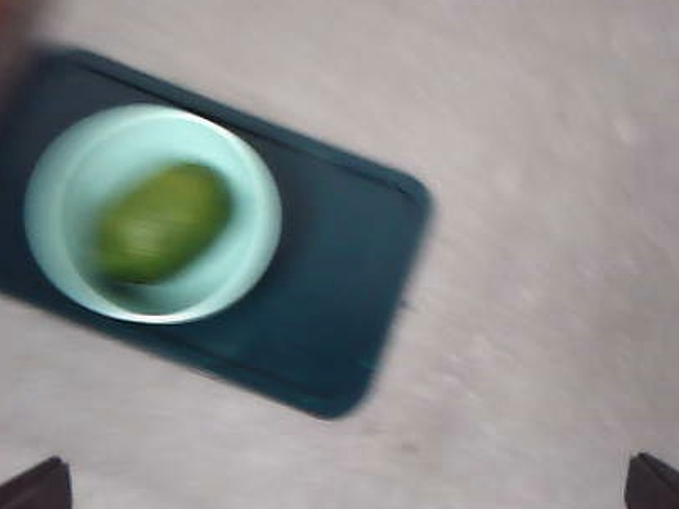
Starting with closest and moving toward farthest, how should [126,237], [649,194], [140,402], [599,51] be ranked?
[126,237]
[140,402]
[649,194]
[599,51]

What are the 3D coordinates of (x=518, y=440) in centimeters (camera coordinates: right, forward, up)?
(10.6, 44.0, -11.0)

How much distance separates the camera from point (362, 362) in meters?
0.445

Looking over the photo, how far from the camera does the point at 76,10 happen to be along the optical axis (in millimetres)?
512

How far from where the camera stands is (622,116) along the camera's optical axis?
52.1 centimetres

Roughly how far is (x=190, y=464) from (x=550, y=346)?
0.740ft

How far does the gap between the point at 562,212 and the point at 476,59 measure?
0.122 m

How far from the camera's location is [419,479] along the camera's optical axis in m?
0.429

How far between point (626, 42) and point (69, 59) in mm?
376

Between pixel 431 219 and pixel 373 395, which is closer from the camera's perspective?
pixel 373 395

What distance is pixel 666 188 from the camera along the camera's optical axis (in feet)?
1.654

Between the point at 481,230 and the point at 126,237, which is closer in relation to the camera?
the point at 126,237

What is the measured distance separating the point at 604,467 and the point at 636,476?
13.83 inches

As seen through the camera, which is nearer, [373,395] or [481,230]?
[373,395]

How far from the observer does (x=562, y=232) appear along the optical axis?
0.488 meters

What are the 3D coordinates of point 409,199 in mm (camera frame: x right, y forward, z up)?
(44, 481, 35)

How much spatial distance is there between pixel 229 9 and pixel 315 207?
0.508 feet

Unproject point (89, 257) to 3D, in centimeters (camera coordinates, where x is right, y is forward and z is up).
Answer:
(-13.5, 41.3, -0.2)

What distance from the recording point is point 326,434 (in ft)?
1.423

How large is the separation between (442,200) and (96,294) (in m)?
0.221

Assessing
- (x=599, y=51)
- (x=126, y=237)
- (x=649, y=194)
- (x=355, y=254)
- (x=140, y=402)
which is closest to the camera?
(x=126, y=237)

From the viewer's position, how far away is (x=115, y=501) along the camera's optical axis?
41.3cm

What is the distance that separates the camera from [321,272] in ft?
1.516
